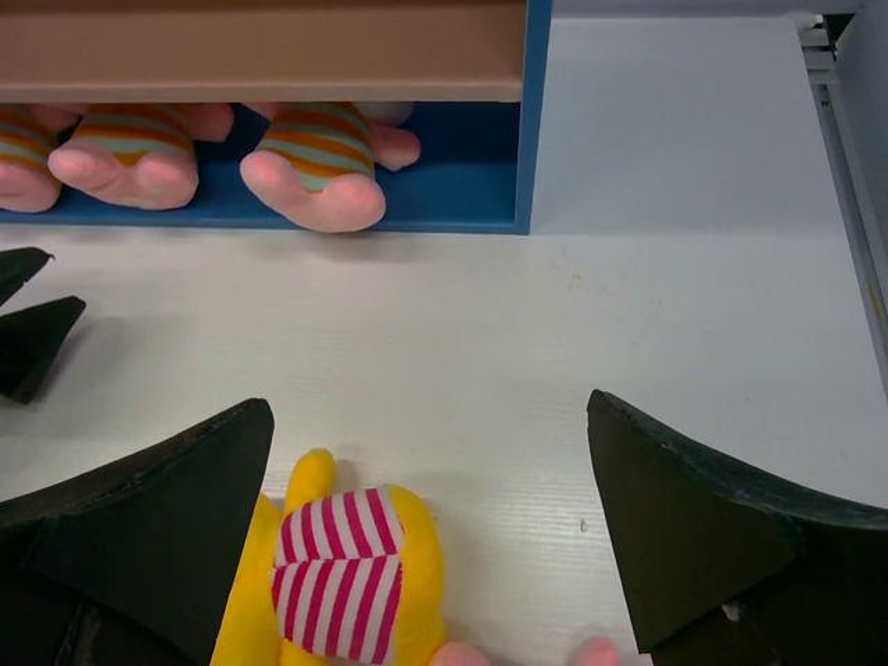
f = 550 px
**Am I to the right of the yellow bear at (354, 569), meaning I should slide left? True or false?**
True.

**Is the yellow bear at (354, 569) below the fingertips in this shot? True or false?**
True.

